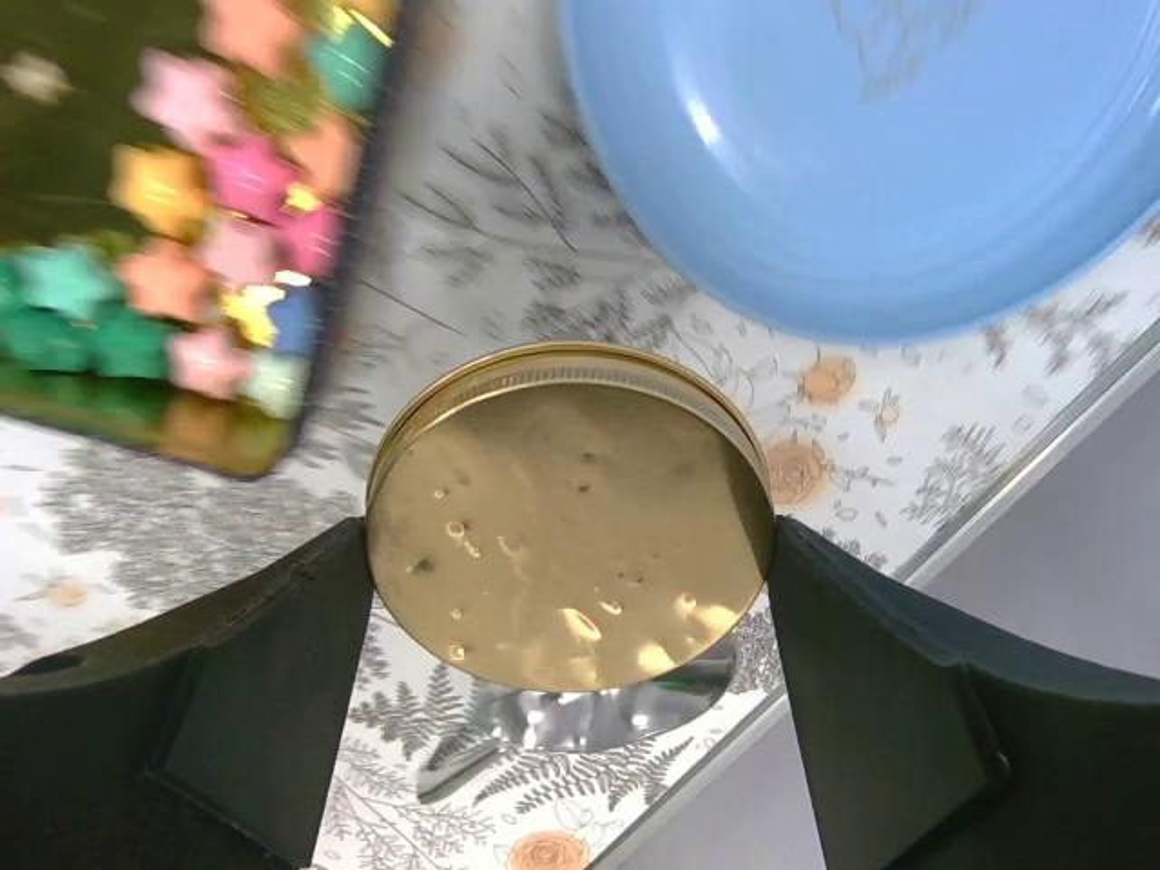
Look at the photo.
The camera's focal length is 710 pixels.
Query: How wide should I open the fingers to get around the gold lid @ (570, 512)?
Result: About 7.6 centimeters.
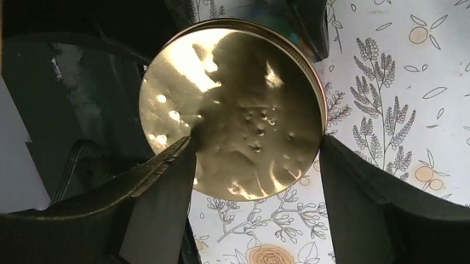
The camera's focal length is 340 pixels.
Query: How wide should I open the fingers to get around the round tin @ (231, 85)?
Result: About 8.0 centimeters.
